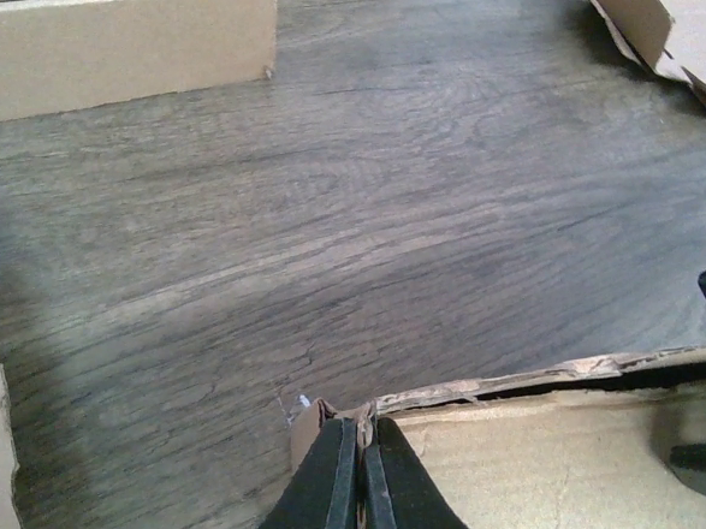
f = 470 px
distance camera the point at x=155, y=210
Measure in centimetres. Reply in plain English.
I'd say 24.4 centimeters.

Work out how far the point at x=29, y=31 is from the point at x=632, y=190. Measure in centimetres. Reply in plain English.
I'd say 36.5 centimeters.

between the point at x=505, y=507 and the point at x=443, y=292 which is further from camera
Reply in plain English.
The point at x=443, y=292 is further.

The point at x=41, y=164 further away than the point at x=570, y=45? Reply YES or NO.
NO

need distance the point at x=155, y=210 to the point at x=443, y=292
Measure in centimetres. Reply in plain English.
Around 15.7 centimeters, point to point.

What is the depth value of the point at x=632, y=190 (centimetres)? Reply in plain English.
Around 32.5 centimeters.

